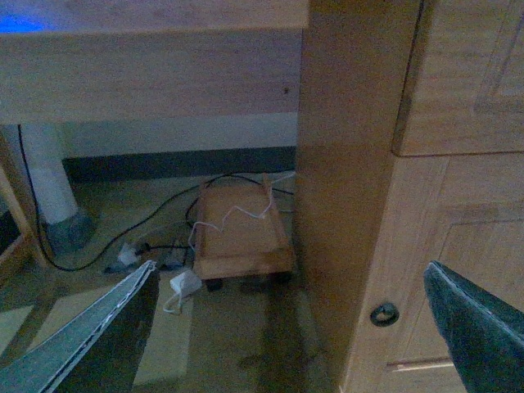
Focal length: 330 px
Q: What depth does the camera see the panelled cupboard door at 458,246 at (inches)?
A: 16.3 inches
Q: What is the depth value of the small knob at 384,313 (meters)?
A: 0.469 meters
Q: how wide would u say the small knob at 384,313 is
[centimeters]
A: 4.0 centimeters
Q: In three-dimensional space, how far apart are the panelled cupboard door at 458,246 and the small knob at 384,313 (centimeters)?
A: 13.9 centimeters
